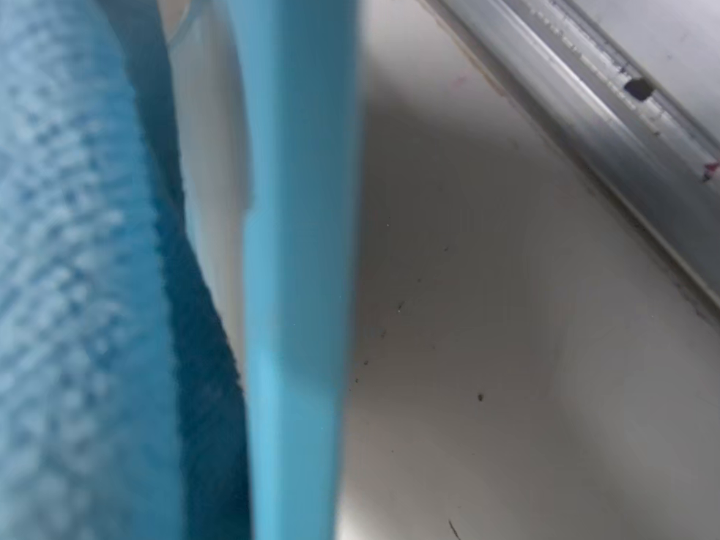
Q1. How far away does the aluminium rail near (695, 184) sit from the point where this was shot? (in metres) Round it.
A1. 0.12 metres

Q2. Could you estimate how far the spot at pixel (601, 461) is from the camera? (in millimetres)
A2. 145 millimetres

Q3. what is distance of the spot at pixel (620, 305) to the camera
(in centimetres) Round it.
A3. 13 centimetres

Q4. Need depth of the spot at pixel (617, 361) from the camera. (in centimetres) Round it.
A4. 14 centimetres

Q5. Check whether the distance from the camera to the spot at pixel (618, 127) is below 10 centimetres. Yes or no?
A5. no

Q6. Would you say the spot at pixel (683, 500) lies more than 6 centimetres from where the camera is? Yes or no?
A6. yes

